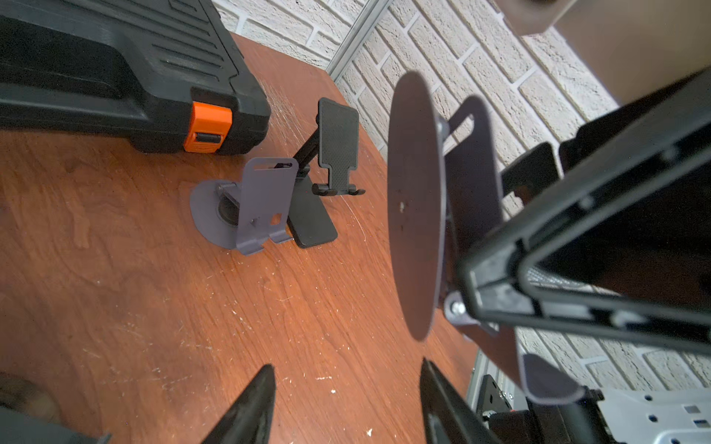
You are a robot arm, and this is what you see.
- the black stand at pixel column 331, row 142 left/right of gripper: left
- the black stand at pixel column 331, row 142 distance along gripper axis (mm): 225
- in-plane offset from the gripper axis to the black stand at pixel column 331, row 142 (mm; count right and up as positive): (-20, 43)
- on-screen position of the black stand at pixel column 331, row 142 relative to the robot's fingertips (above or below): above
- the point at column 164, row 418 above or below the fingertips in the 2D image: below
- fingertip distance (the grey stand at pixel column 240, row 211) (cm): 16.5
